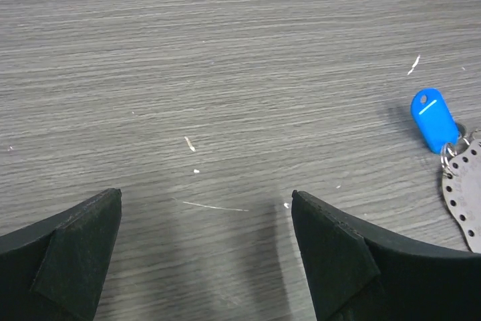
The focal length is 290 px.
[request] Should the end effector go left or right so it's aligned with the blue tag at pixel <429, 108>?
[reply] right
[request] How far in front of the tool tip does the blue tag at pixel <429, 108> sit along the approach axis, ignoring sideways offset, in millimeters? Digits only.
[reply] 61
